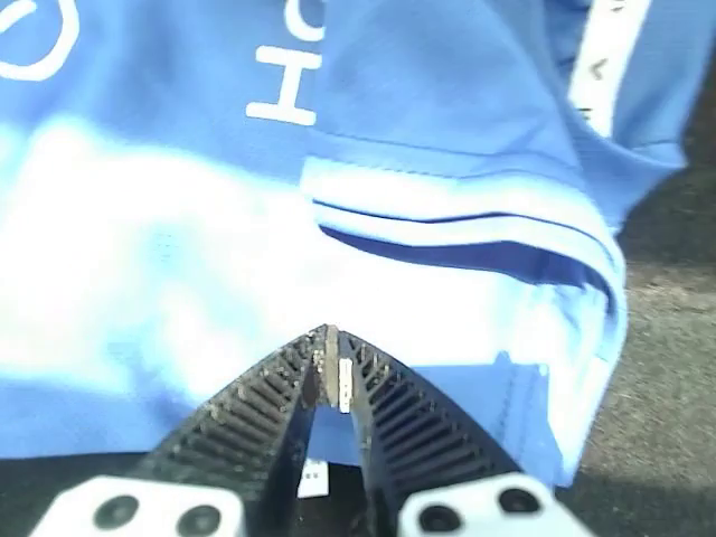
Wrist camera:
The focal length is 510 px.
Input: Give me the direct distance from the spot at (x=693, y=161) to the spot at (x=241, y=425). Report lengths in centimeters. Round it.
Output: 15
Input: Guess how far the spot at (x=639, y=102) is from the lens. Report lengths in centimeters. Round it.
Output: 15
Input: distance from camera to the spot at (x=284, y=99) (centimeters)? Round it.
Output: 14
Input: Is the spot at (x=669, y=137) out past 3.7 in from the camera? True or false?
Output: true
